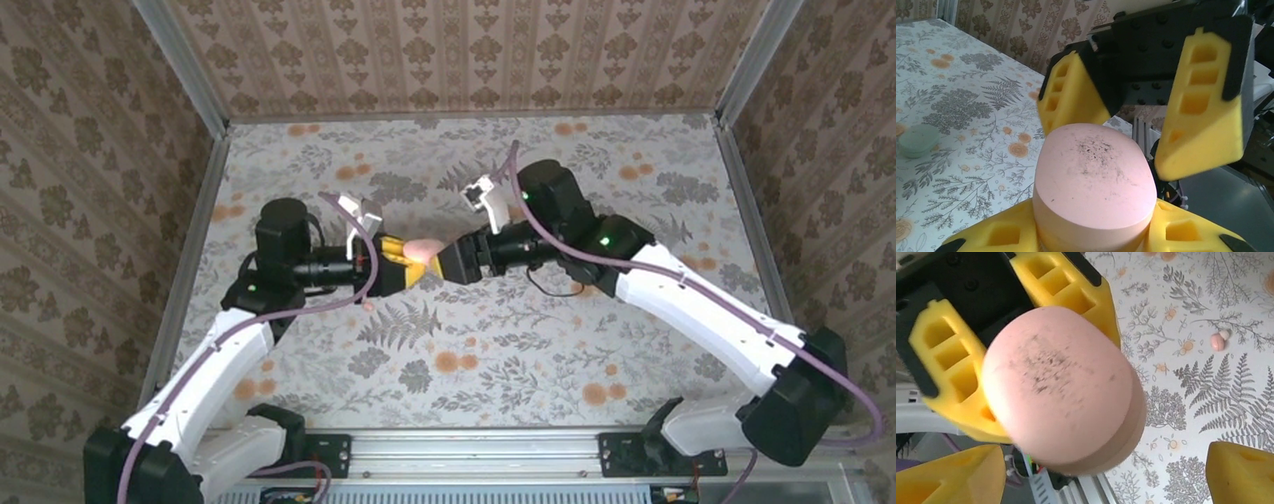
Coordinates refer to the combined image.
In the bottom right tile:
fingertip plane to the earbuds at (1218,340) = 255 millimetres
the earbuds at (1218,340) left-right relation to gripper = Right
